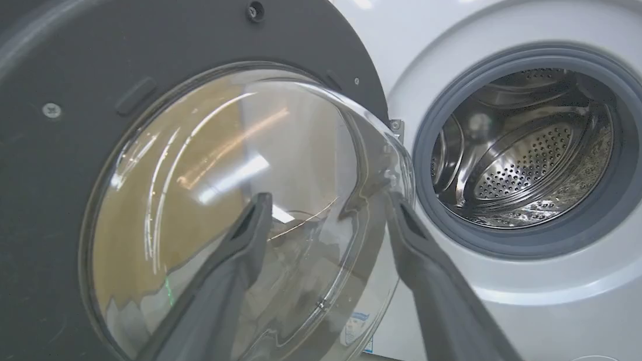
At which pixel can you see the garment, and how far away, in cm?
This photo doesn't show any garment.
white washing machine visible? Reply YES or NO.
YES
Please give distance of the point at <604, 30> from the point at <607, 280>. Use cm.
38.0 cm
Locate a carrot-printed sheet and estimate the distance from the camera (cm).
I don't see a carrot-printed sheet.
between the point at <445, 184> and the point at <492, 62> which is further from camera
The point at <445, 184>
